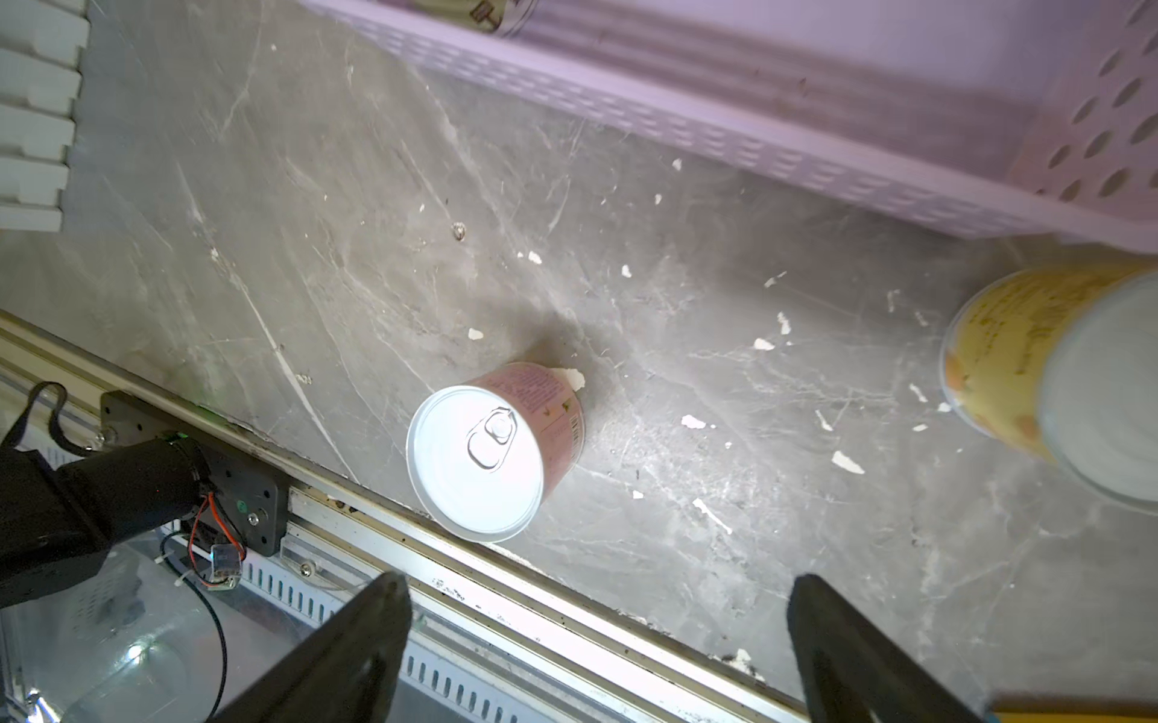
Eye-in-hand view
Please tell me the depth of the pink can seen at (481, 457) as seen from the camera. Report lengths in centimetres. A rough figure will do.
20 cm.
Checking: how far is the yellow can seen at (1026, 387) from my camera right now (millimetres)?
139 mm.
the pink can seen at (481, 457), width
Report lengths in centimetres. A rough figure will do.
7 cm.
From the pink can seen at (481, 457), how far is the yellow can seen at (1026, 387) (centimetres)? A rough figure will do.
21 cm.
